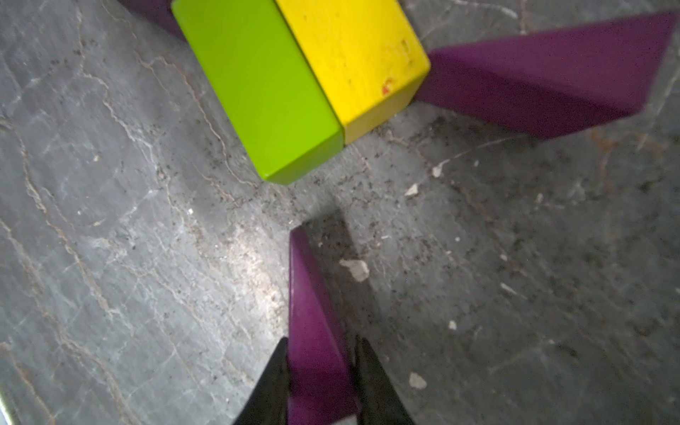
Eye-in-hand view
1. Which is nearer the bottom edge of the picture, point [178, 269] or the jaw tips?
the jaw tips
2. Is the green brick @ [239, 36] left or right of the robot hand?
left
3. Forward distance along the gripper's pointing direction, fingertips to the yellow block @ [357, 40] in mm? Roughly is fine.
roughly 21 millimetres
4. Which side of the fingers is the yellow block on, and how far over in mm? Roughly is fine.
8 millimetres to the right
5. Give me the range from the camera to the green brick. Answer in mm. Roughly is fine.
roughly 73 millimetres
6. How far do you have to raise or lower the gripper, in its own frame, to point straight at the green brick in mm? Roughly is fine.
100 millimetres up
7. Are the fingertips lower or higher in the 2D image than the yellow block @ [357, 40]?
lower
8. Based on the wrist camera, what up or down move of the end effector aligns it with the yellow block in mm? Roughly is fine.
99 millimetres up
